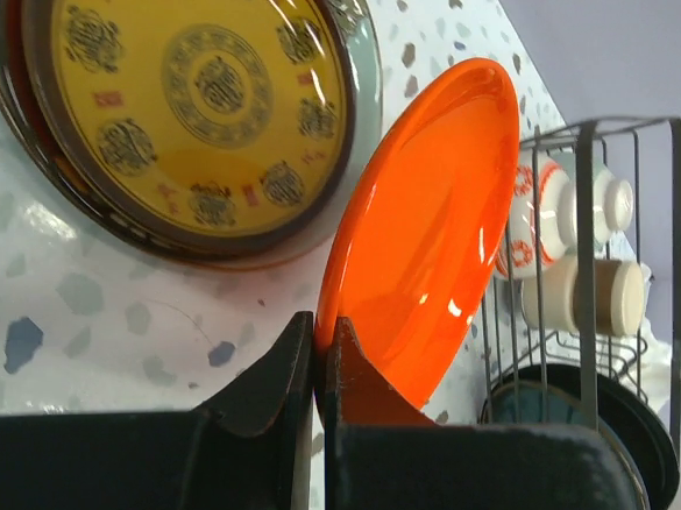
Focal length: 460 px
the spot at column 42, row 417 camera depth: 3.4cm.
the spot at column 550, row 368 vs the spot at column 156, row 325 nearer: The spot at column 156, row 325.
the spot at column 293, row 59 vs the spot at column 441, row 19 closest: The spot at column 293, row 59.
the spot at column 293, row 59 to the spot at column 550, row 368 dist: 30.5cm.
